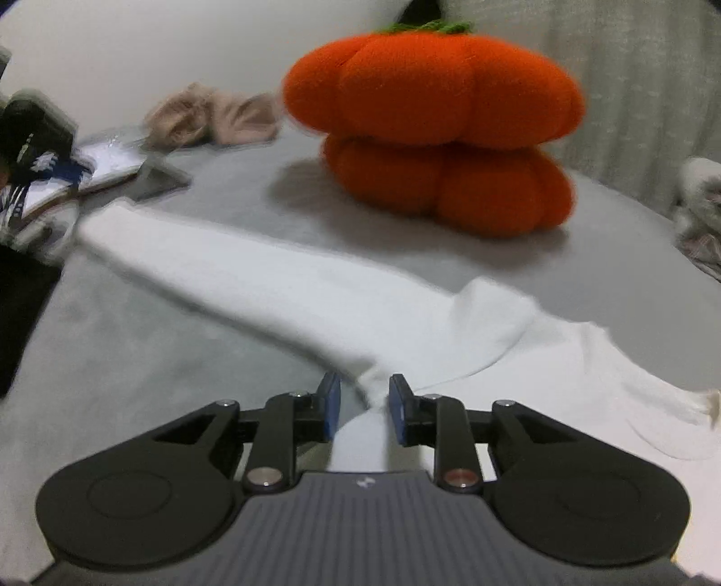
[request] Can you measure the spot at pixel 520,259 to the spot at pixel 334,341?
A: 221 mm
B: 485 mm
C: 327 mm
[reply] A: 221 mm
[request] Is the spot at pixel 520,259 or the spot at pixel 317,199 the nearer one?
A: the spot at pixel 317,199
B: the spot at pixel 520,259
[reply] B: the spot at pixel 520,259
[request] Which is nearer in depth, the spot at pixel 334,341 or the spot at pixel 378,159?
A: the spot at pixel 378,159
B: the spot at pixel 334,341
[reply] B: the spot at pixel 334,341
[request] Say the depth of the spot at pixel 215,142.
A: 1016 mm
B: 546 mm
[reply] B: 546 mm
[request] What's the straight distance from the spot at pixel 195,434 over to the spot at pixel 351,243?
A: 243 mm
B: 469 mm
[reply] A: 243 mm
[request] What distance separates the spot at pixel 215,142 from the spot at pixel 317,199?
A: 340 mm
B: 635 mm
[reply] A: 340 mm
